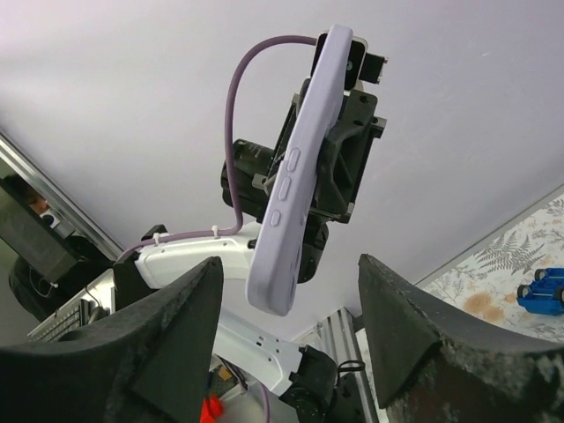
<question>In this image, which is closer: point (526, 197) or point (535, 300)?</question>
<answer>point (535, 300)</answer>
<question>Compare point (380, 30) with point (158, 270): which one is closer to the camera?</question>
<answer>point (158, 270)</answer>
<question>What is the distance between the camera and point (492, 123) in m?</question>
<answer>0.742</answer>
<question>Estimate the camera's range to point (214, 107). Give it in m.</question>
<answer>0.747</answer>
